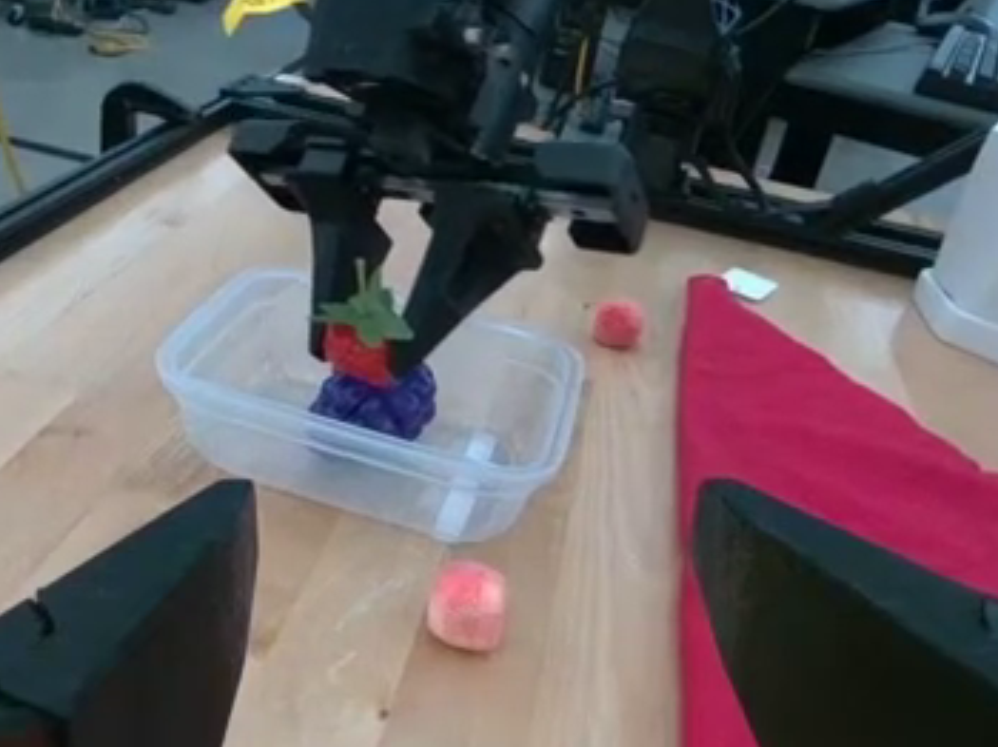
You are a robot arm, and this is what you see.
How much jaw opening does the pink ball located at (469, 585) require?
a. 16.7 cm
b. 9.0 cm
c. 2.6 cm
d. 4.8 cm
c
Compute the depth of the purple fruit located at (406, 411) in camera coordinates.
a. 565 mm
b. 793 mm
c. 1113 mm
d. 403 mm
d
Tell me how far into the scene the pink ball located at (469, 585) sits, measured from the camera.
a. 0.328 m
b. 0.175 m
a
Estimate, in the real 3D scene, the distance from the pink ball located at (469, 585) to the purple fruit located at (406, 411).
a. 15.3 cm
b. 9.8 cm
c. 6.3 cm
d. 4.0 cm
b
